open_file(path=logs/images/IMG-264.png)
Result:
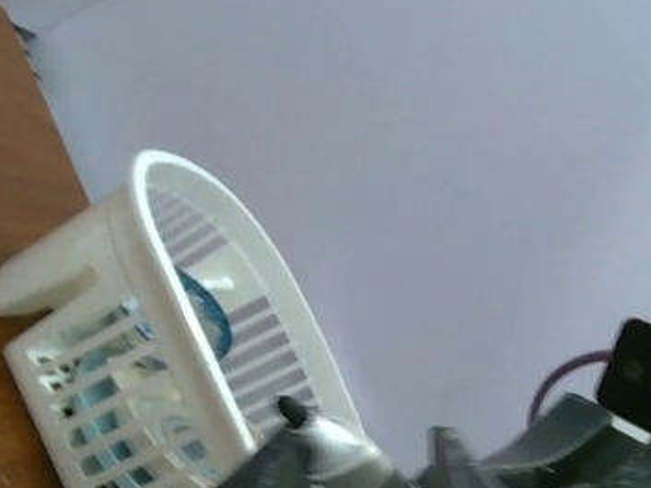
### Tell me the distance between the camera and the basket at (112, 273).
51.4 cm

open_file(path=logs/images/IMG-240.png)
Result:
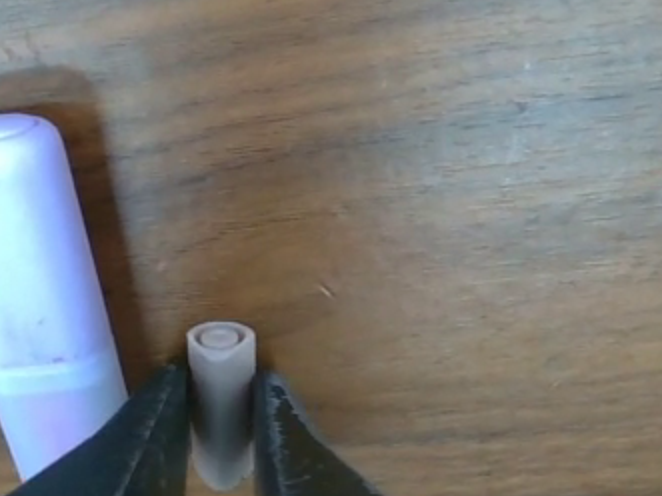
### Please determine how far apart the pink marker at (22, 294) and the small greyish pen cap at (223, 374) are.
3.8 cm

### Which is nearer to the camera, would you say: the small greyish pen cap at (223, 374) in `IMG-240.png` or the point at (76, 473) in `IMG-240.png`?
The point at (76, 473) in `IMG-240.png`

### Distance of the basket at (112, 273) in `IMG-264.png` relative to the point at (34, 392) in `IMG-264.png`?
10.8 cm

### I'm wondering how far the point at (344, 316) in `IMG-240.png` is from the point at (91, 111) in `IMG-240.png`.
5.8 cm

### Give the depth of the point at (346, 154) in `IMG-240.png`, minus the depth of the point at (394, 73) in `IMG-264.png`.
-68.0 cm

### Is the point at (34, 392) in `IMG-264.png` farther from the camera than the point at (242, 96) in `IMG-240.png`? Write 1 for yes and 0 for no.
1

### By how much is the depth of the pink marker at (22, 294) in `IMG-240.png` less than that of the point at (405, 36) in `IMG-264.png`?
69.3 cm

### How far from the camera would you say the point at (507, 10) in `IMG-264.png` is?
78.1 cm

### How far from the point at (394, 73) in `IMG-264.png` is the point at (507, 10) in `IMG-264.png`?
13.7 cm

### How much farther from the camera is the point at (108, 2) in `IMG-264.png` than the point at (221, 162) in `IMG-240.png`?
78.6 cm

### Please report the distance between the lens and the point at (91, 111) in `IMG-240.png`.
12.4 cm

